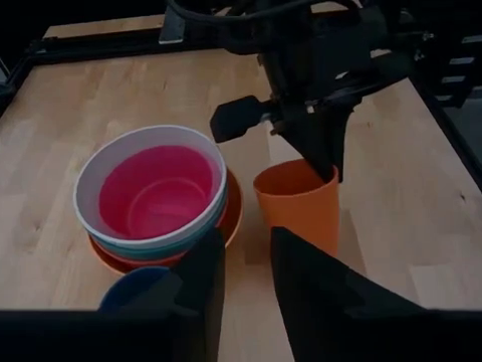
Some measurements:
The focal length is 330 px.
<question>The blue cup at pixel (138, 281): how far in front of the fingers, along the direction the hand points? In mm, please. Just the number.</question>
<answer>132</answer>
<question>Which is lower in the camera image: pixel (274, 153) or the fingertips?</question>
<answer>the fingertips</answer>
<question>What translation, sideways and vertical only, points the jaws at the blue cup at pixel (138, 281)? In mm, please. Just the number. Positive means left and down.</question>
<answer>(76, 114)</answer>
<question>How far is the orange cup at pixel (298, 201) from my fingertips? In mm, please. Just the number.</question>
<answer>180</answer>
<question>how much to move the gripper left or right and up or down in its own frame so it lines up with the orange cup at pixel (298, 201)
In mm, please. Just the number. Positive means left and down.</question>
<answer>(-61, 54)</answer>
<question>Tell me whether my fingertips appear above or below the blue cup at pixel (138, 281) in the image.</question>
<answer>above</answer>
